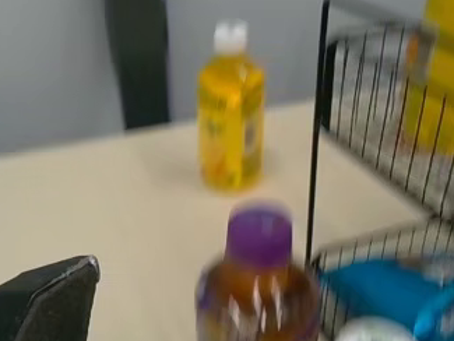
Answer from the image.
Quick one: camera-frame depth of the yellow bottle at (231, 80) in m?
0.482

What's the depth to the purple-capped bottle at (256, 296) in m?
0.249

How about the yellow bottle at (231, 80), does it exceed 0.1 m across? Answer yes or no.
No

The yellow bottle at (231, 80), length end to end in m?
0.154

